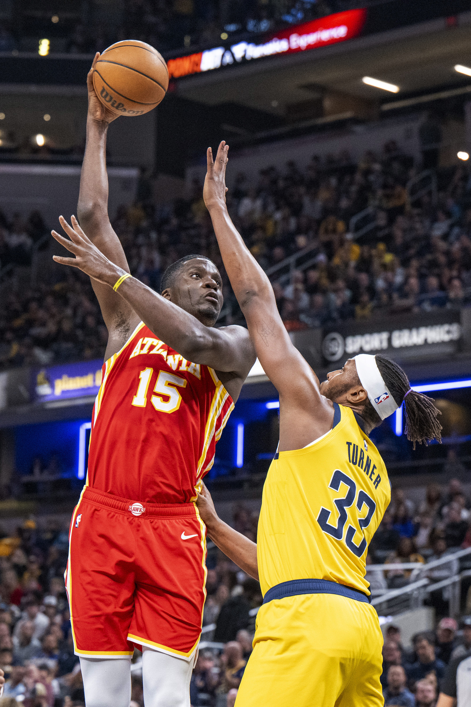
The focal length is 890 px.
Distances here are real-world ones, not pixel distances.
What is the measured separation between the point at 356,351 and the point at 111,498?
12444mm

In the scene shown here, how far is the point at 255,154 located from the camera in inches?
982

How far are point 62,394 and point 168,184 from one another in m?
8.64

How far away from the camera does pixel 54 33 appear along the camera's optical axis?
85.8ft

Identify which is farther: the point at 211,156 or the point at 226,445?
the point at 226,445

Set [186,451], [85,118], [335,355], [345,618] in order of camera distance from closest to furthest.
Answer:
[345,618] → [186,451] → [335,355] → [85,118]

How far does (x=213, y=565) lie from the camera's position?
15.5 meters

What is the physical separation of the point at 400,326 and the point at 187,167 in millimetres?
12549

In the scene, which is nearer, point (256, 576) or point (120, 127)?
point (256, 576)

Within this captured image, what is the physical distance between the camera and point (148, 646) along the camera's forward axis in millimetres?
3607

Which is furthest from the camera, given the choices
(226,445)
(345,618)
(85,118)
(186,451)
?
(85,118)

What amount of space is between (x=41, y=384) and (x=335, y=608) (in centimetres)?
1806

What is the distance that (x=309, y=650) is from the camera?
3.12 meters

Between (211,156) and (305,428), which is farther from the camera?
(211,156)

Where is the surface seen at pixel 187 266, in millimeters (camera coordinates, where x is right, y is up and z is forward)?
(-219, 399, 4090)

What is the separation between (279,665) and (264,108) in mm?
25236

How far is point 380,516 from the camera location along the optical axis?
364cm

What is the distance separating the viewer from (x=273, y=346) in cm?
345

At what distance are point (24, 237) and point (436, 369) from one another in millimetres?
13075

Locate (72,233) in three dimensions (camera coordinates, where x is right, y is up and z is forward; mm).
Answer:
(-658, 484, 3600)

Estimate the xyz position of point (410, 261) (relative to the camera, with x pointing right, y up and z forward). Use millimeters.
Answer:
(3335, 1747, 16953)

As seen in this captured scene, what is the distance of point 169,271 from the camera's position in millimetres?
4176

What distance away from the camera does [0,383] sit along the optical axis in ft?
70.4
